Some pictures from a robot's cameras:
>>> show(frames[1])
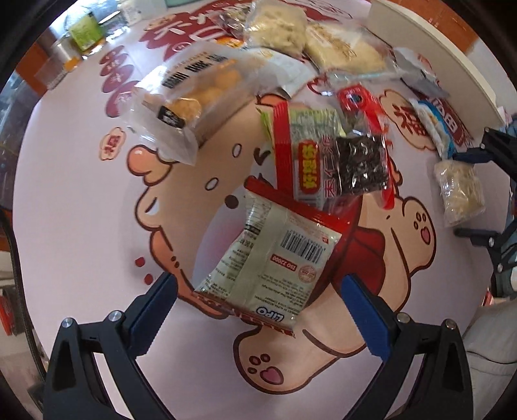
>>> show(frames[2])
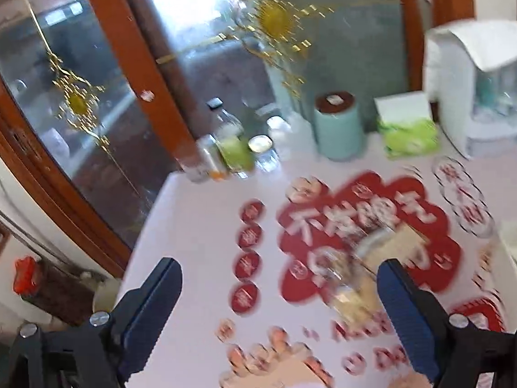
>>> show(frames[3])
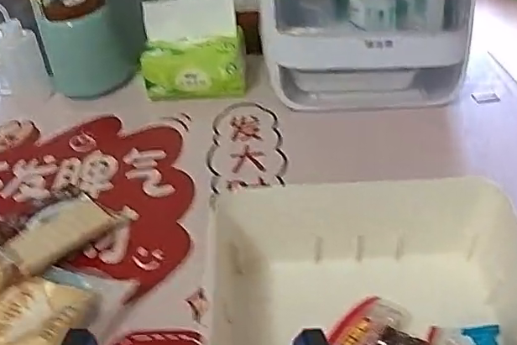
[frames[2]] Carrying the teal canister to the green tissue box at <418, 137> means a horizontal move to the right in the frame.
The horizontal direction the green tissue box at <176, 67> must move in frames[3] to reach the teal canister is left.
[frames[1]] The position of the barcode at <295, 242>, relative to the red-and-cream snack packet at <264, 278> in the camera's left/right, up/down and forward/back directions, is 18 mm right, 20 mm up and 4 mm forward.
